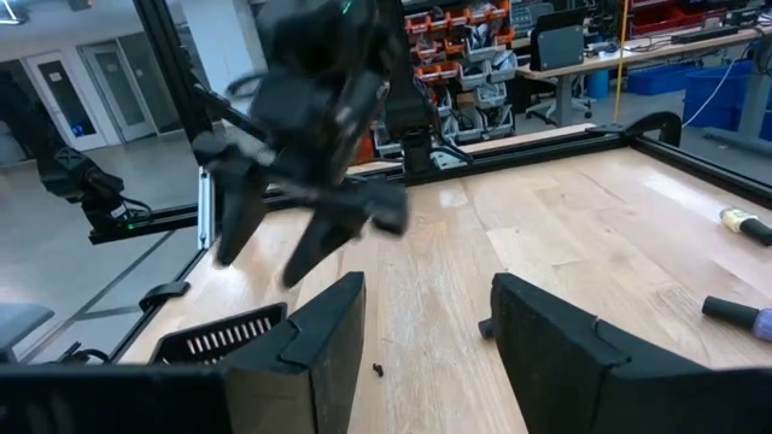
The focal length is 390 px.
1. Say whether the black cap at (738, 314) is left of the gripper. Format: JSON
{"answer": false}
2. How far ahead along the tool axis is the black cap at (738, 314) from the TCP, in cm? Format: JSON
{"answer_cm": 15.2}
